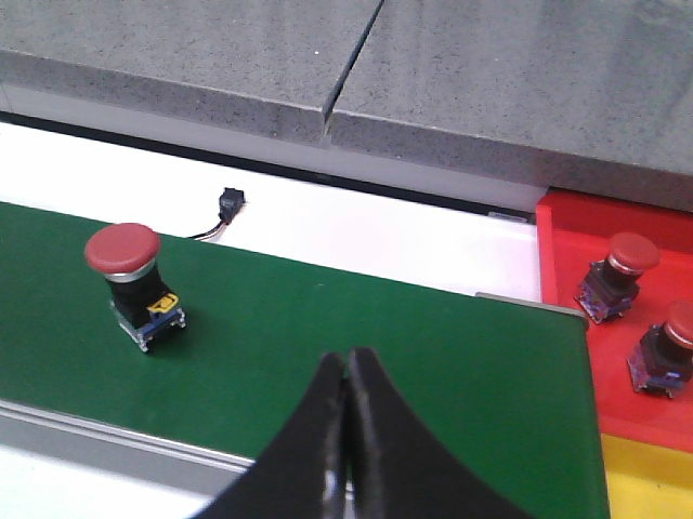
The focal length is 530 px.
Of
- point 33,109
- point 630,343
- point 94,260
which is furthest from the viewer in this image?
point 33,109

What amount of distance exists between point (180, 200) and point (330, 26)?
0.894 ft

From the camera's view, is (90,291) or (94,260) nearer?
(94,260)

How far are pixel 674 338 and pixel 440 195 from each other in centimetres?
25.1

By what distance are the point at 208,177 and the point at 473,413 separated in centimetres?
36.7

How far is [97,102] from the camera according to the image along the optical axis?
0.55m

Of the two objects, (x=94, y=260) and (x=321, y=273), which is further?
(x=321, y=273)

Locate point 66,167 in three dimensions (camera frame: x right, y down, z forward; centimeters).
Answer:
(-28.5, -8.2, 55.3)

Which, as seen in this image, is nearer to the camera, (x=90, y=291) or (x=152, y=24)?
(x=90, y=291)

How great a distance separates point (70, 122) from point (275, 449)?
61.6 centimetres

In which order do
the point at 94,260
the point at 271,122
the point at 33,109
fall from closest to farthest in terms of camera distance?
1. the point at 94,260
2. the point at 271,122
3. the point at 33,109

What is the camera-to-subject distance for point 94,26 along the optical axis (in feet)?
1.89

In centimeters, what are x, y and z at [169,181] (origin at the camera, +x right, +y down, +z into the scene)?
(-17.9, -6.8, 55.0)

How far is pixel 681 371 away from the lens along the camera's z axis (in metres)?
0.38

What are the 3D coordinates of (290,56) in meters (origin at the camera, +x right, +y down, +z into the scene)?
(-0.055, -0.200, 0.561)

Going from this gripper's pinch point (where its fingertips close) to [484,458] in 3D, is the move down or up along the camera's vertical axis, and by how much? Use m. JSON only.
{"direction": "down", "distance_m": 0.085}

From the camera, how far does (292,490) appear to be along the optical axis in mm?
65

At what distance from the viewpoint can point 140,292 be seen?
29.6 centimetres

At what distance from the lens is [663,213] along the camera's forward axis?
496 mm

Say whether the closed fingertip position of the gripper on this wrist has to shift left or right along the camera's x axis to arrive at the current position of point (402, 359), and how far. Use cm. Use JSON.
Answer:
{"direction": "right", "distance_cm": 3.4}

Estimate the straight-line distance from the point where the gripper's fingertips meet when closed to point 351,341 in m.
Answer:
0.23

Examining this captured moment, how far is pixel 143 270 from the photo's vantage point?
287 mm

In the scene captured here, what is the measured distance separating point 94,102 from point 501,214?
1.417ft

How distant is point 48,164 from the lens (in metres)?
0.55

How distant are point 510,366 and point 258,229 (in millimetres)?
270

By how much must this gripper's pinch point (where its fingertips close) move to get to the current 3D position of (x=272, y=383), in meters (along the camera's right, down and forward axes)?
(-0.045, 0.049, 0.202)

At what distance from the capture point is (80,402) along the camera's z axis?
0.986ft
